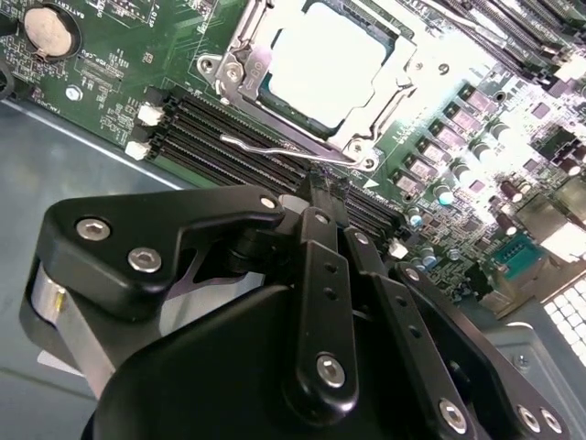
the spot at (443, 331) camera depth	10.1cm.
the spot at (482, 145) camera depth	18.1cm.
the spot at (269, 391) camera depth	6.2cm.
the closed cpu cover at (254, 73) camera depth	16.4cm.
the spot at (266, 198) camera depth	11.6cm.
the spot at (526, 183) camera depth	19.4cm.
